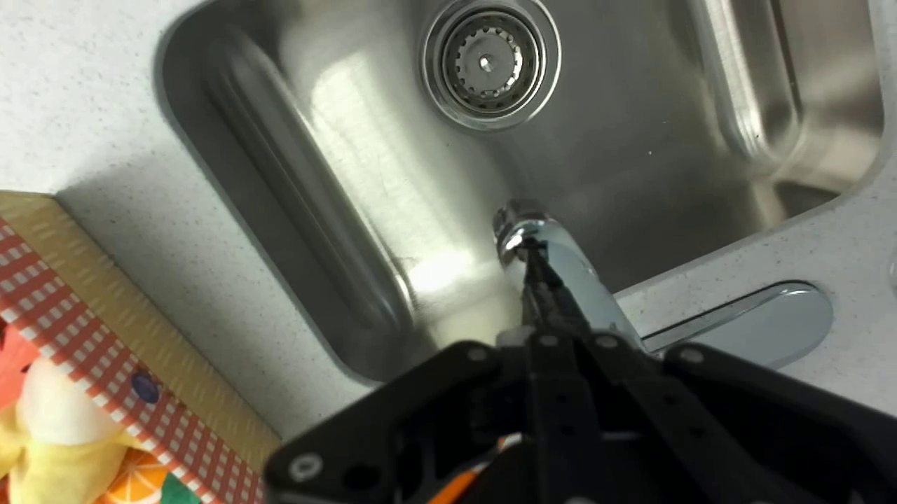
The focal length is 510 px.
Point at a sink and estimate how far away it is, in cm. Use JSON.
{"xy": [631, 141], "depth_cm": 45.7}
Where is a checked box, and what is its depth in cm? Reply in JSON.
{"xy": [141, 329], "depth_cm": 29.8}
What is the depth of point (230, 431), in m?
0.318
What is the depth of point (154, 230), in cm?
31.3
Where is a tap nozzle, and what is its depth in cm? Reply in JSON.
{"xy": [578, 276], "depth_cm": 19.5}
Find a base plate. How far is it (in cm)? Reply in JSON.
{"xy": [764, 323], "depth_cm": 34.0}
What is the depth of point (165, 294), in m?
0.330
